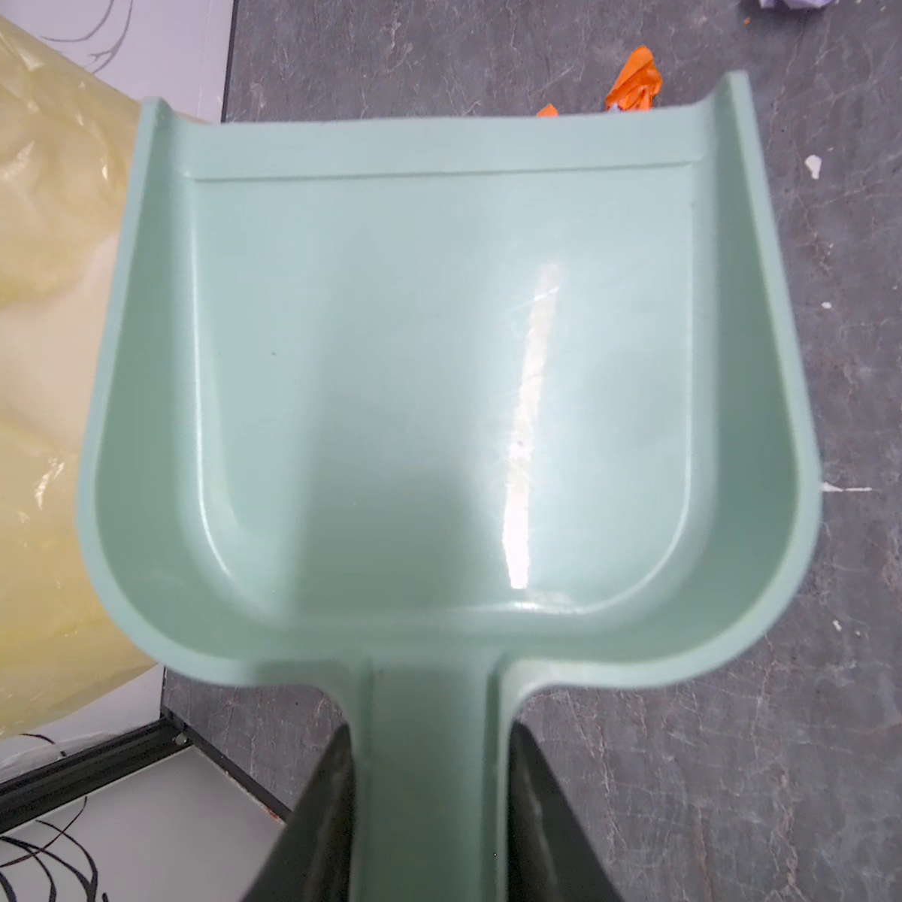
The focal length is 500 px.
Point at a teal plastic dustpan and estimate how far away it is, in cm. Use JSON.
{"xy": [451, 467], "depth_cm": 12.1}
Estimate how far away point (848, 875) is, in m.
0.23
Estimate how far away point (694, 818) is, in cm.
26.9
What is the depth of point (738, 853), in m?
0.26
